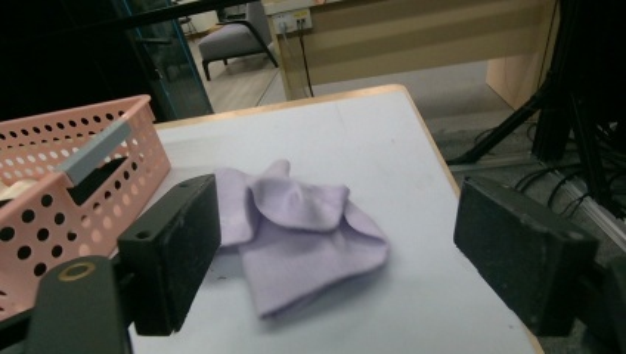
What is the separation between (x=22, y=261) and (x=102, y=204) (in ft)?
0.231

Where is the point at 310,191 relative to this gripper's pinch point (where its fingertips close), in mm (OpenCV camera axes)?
(-10, 3, 156)

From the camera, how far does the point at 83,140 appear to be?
0.350 meters

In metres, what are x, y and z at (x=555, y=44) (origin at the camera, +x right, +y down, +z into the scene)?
(0.806, -0.439, 1.048)

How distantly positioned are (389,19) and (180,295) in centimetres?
153.3

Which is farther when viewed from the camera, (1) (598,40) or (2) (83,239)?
(1) (598,40)

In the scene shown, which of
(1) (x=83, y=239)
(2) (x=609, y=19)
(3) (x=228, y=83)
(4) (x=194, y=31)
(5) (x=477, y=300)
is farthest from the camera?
(4) (x=194, y=31)

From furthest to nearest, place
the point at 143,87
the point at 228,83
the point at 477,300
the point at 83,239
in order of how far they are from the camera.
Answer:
the point at 228,83, the point at 143,87, the point at 83,239, the point at 477,300

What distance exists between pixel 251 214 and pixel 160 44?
1.678m

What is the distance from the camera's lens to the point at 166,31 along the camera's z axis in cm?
166.6

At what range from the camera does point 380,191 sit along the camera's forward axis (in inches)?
10.15

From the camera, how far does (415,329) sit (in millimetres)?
163

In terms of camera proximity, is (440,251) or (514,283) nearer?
(514,283)

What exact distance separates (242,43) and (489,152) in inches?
105.37

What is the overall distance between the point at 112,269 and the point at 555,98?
4.591 feet

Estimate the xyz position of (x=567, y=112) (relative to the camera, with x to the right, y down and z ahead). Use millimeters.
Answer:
(889, -226, 1104)

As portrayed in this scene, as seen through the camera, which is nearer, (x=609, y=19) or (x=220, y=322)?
(x=220, y=322)

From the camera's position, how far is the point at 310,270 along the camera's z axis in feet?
0.676

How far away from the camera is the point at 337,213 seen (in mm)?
239

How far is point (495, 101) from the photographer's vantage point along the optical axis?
176.2 cm

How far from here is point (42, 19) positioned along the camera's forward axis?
1.195 metres

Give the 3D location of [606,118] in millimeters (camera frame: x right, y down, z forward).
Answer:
(1043, -210, 1127)

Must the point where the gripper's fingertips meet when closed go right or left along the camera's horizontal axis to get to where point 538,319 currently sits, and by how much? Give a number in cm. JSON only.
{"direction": "right", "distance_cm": 4.0}

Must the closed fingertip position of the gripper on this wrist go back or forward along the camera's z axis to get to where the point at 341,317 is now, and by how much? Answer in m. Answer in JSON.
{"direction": "forward", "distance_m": 0.064}

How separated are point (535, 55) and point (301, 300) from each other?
1710 millimetres

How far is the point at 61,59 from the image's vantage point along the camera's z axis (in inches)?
51.06

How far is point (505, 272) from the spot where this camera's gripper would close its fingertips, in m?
0.054
